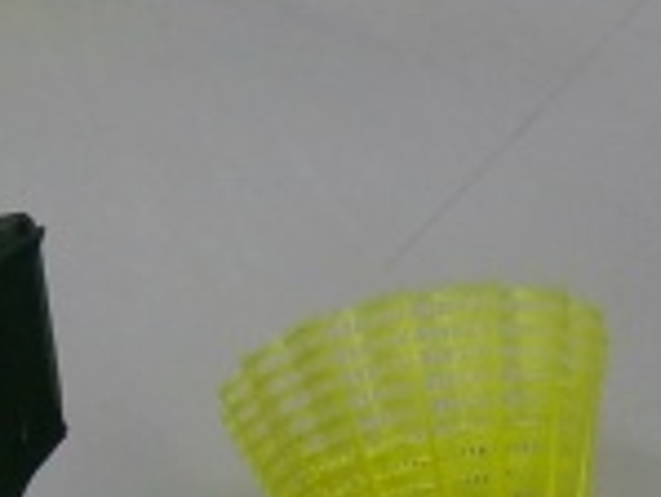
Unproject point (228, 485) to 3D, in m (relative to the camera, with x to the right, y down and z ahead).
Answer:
(-0.018, 0.043, 0.181)

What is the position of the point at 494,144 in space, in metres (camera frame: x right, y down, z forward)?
(0.044, -0.028, 0.254)

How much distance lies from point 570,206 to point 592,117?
0.040m

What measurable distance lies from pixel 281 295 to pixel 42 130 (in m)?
0.085

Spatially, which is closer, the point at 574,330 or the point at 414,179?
the point at 574,330

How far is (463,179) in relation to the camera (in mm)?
244

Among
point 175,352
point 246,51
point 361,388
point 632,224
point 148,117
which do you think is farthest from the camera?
point 246,51

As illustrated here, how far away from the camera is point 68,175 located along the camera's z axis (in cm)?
24.4

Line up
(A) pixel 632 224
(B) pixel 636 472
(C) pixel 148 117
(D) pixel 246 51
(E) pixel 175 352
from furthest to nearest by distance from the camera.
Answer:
(D) pixel 246 51, (C) pixel 148 117, (A) pixel 632 224, (E) pixel 175 352, (B) pixel 636 472

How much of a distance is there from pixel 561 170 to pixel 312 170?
0.211 ft

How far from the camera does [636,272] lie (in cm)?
22.0

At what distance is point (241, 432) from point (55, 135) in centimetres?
13.4

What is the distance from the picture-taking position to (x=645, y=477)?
7.14 inches

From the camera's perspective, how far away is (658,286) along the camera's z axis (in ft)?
0.712

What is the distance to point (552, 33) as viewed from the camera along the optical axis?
295 mm

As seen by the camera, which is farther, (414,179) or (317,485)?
(414,179)

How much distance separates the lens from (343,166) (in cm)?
24.8

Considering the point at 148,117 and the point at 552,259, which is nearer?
the point at 552,259

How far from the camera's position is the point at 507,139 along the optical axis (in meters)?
0.255

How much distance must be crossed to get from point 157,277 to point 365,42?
10.9cm

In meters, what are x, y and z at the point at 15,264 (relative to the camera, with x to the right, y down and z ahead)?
(-0.025, 0.001, 0.081)

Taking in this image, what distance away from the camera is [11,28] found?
0.292 m

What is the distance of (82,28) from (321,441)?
195mm
